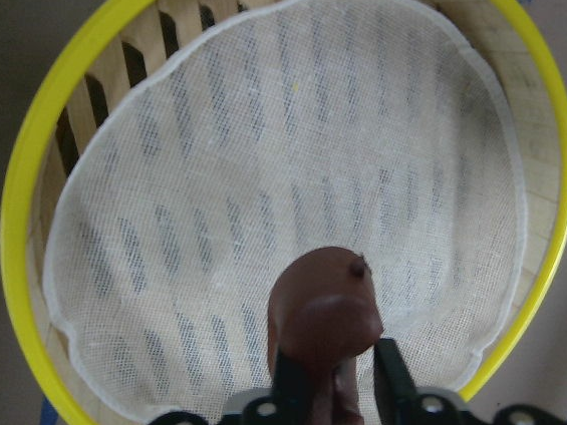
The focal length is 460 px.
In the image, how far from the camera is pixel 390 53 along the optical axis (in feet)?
0.591

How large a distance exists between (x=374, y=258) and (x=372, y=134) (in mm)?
60

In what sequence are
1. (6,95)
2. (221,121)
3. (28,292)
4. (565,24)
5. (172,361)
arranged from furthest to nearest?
(565,24), (6,95), (172,361), (221,121), (28,292)

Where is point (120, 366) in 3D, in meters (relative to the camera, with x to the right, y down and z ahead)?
(-0.065, 0.062, 0.191)

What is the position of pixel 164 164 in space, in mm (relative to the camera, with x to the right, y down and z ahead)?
(-44, -18, 172)

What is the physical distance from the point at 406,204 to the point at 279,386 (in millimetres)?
119

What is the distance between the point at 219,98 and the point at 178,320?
95 mm

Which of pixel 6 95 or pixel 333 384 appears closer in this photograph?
pixel 333 384

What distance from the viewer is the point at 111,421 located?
18.5cm

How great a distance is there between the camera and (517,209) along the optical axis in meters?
0.217

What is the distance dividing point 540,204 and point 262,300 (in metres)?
0.134

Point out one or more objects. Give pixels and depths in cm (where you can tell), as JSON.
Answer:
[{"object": "white mesh liner", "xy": [279, 183]}, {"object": "dark reddish-brown bun", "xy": [323, 313], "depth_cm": 12.8}]

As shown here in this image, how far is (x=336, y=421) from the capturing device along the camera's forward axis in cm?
14.6

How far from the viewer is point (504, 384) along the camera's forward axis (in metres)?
0.418

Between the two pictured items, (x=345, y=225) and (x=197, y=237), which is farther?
(x=345, y=225)

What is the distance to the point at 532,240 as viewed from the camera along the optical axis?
21.2 centimetres

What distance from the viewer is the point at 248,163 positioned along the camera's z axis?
186mm

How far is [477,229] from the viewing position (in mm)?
228
